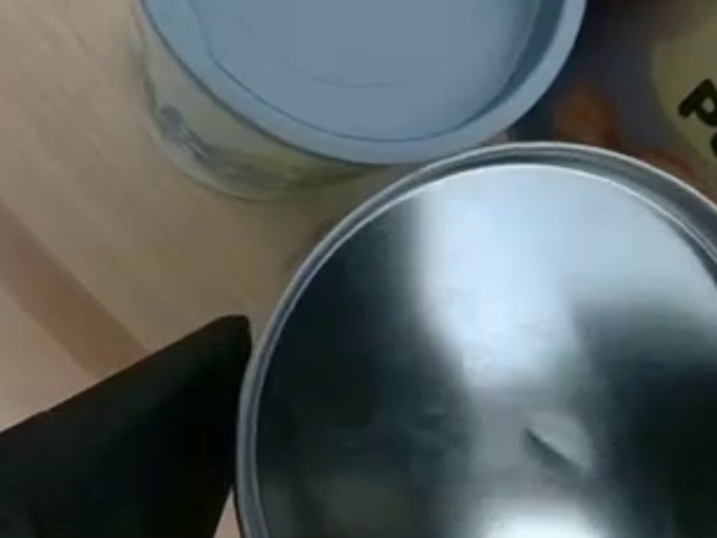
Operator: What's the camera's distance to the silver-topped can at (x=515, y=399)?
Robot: about 3.3 inches
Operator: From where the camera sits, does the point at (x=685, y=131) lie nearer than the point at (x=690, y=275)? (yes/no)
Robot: no
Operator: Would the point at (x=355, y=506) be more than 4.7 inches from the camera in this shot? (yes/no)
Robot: no
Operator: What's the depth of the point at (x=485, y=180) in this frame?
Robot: about 3.2 inches
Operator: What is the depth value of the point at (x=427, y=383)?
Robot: about 3.2 inches
